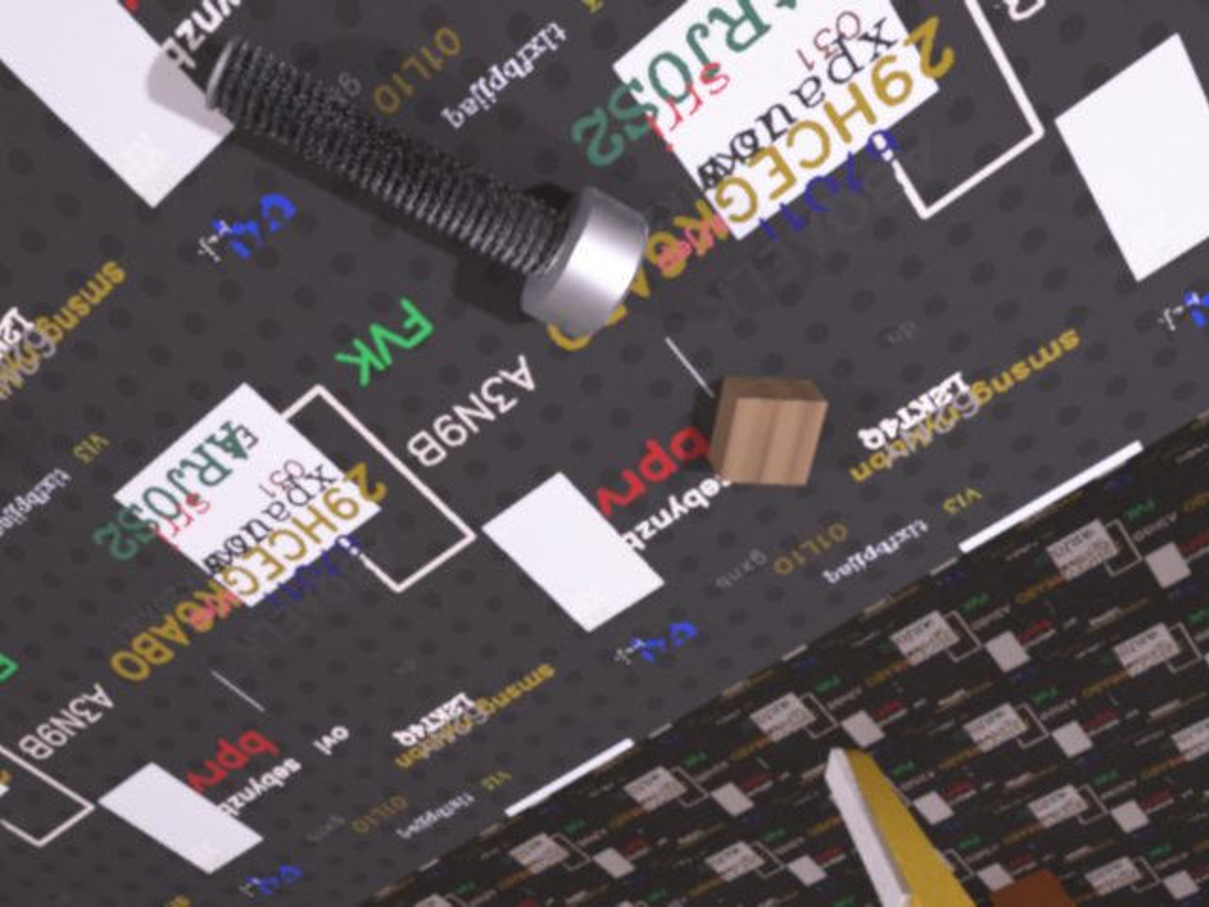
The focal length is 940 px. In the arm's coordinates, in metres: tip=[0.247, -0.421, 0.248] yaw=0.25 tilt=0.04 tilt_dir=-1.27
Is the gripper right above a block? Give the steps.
Block: pixel (766, 429)
Spot straight below the gripper: (420, 255)
Offset right in the picture ≈ 0.106 m
Offset up in the picture ≈ -0.051 m
Picture right, in the arm's axes = (cos(yaw), sin(yaw)) = (cos(0.25), sin(0.25)) = (0.969, 0.247)
Picture up, in the arm's axes = (-sin(yaw), cos(yaw)) = (-0.247, 0.969)
Move = offset right × picture right + offset up × picture up = 0.106 × (0.969, 0.247) + (-0.051) × (-0.247, 0.969) = (0.115, -0.023) m
New position = tip + move = (0.247, -0.421) + (0.115, -0.023) = (0.362, -0.444) m
Length of the move = √(0.115² + (-0.023)²) = 0.117 m
Lined up (within 0.02 m)? 0.117 ≥ 0.02, so no
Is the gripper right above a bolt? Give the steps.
Bolt: pixel (454, 195)
Spot straight below the gripper: (420, 255)
Offset right in the picture ≈ 0.010 m
Offset up in the picture ≈ 0.025 m
Picture right, in the arm's axes = (cos(yaw), sin(yaw)) = (cos(0.25), sin(0.25)) = (0.969, 0.247)
Picture up, in the arm's axes = (-sin(yaw), cos(yaw)) = (-0.247, 0.969)
Move = offset right × picture right + offset up × picture up = 0.010 × (0.969, 0.247) + 0.025 × (-0.247, 0.969) = (0.004, 0.027) m
New position = tip + move = (0.247, -0.421) + (0.004, 0.027) = (0.251, -0.394) m
Length of the move = √(0.004² + 0.027²) = 0.027 m
Lined up (within 0.02 m)? 0.027 ≥ 0.02, so no
